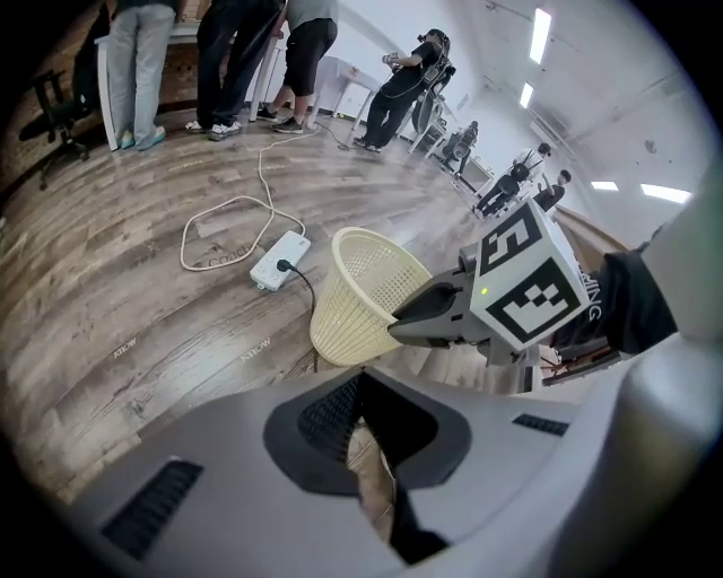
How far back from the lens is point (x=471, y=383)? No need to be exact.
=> Looking through the camera, point (x=471, y=383) is about 0.61 meters away.
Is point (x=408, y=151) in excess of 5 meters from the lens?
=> No.
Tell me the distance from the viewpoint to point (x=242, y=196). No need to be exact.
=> The estimated depth of point (x=242, y=196) from the camera is 0.56 meters.
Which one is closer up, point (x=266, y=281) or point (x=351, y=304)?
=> Between point (x=266, y=281) and point (x=351, y=304), the one that comes first in depth is point (x=351, y=304).
